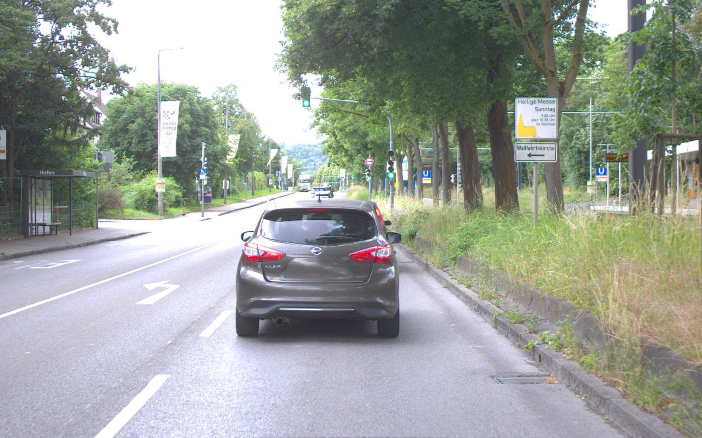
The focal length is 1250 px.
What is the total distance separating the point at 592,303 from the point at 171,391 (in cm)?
462

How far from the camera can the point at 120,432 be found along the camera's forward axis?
26.6 feet

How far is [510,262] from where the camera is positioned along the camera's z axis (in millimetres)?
18411

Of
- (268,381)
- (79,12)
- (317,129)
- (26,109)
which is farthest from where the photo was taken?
(317,129)

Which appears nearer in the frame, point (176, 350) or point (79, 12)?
point (176, 350)

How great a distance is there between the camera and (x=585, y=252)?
43.3 ft

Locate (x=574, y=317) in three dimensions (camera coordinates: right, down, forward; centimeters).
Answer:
(223, 101, 1238)

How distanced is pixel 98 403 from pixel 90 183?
43.5 m

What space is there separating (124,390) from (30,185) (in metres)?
36.7

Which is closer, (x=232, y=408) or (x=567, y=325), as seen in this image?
(x=232, y=408)

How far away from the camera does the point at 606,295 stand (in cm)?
1120

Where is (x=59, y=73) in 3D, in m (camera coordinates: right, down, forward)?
(-11.03, -5.34, 47.79)

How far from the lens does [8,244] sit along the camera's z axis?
3790cm

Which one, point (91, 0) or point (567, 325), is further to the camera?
point (91, 0)

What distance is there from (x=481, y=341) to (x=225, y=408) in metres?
4.99

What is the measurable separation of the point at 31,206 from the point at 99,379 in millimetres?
38312

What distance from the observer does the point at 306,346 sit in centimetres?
1267

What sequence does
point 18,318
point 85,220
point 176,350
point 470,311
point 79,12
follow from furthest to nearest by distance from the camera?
point 85,220, point 79,12, point 470,311, point 18,318, point 176,350

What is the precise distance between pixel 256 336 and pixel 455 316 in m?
3.89

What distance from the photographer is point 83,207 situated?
52.6m

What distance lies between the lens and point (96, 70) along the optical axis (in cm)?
4527

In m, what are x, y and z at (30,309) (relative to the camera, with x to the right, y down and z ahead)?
(-4.23, 1.26, 16.69)

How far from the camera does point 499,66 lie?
30072 mm
